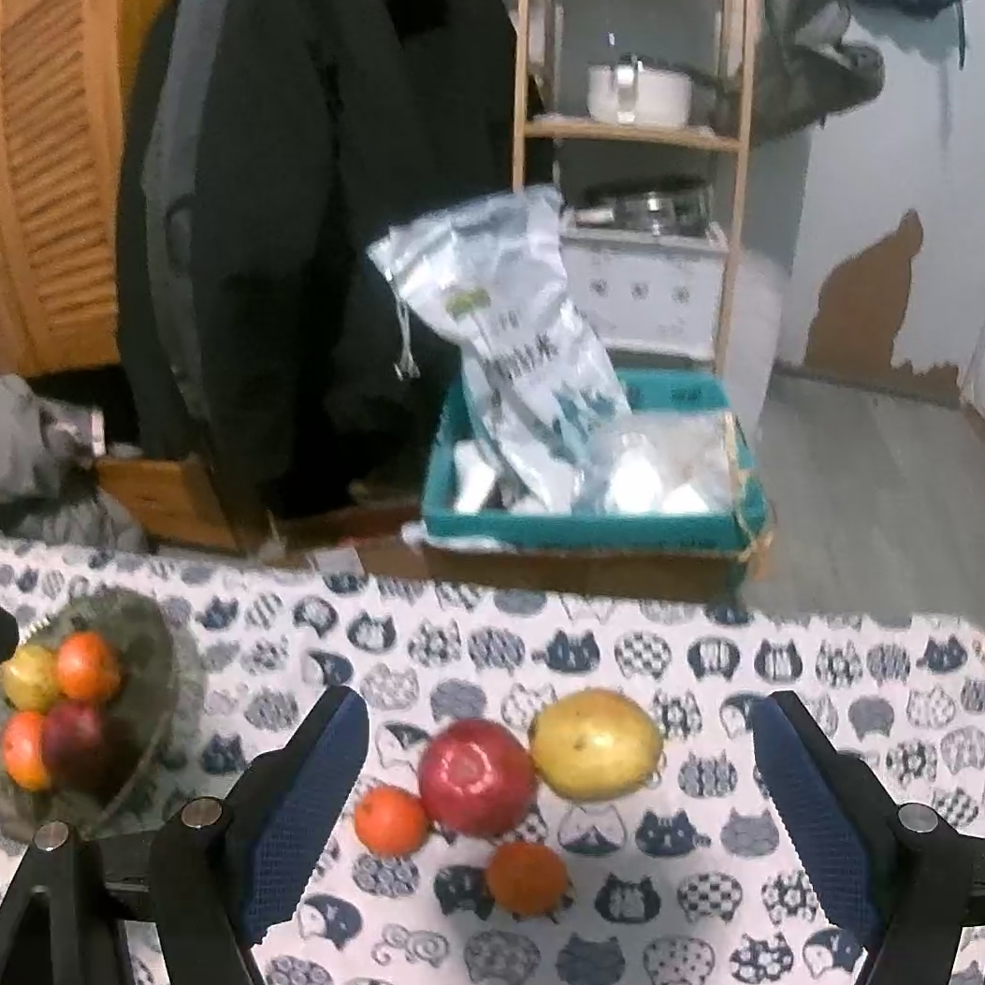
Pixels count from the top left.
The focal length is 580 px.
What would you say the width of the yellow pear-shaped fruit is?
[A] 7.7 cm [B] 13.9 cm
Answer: [A] 7.7 cm
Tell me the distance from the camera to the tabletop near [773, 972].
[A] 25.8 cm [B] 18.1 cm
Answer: [A] 25.8 cm
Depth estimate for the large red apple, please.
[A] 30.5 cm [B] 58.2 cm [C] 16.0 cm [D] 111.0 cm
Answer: [A] 30.5 cm
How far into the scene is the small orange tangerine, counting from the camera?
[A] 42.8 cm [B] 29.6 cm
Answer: [B] 29.6 cm
